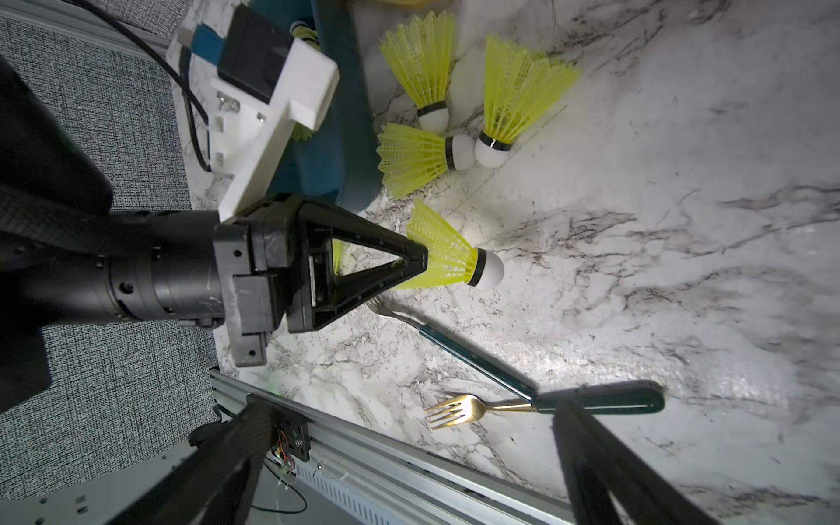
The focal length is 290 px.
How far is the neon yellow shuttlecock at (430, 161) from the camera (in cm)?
24.4
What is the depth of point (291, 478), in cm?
53.4
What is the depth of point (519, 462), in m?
0.27
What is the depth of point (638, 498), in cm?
6.3
